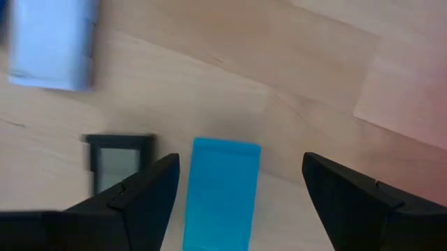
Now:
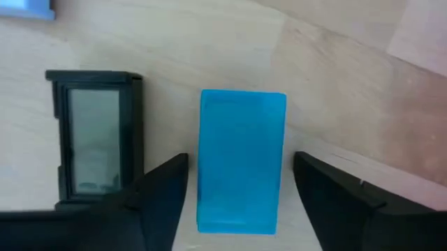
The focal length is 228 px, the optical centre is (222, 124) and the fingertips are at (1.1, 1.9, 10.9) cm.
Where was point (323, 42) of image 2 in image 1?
[301, 107]
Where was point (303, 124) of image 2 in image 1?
[282, 171]
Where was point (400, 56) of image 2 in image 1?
[365, 119]
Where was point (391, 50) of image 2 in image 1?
[356, 114]
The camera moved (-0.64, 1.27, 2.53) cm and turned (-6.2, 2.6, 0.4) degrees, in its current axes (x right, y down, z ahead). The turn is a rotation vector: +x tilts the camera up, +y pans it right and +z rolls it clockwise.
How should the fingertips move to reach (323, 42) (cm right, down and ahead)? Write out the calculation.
In image 1: (301, 107)
Lens distortion: small
Corrected for the turn = (301, 107) rotated by (6.2, -2.6, -0.4) degrees = (290, 82)
Disparity in y = 82 - 42 = 40 px
Pixels from centre = 82 - 124 = -42 px
Depth = (focal length · move down - pixels from centre · move ahead) / disparity = (228 · 1.27 - (-42) · 2.53) / 40 = (289.56 - (-106.26)) / 40 = 395.82 / 40 = 9.9 cm
Right of the camera = (x - centre x) · depth / focal length = (323 - 222) · 9.9 / 228 = 4.4 cm
Down from the camera = (y - centre y) · depth / focal length = (42 - 124) · 9.9 / 228 = -3.6 cm
From the fingertips = (right, down, depth) - fingertips = (4.4, -3.6, 9.9) - (1.1, 1.9, 10.9) = (3.3, -5.5, -1.0) cm
Would closing now pinch that exact spot? no
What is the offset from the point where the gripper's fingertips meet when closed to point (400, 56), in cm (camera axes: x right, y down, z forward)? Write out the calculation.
In image 1: (365, 119)
Lens distortion: small
Corrected for the turn = (365, 119) rotated by (6.2, -2.6, -0.4) degrees = (352, 94)
Disparity in x = 352 - 400 = -48 px
Pixels from centre = 352 - 222 = 130 px
Depth = (focal length · move right - pixels from centre · move ahead) / disparity = (228 · (-0.64) - 130 · 2.53) / (-48) = (-145.92 - 328.9) / (-48) = -474.82 / (-48) = 9.9 cm
Right of the camera ≈ 7.9 cm
Down from the camera ≈ -3.0 cm
From the fingertips = (right, down, depth) - fingertips = (7.9, -3.0, 9.9) - (1.1, 1.9, 10.9) = (6.8, -4.9, -1.0) cm
Would closing now pinch that exact spot? no
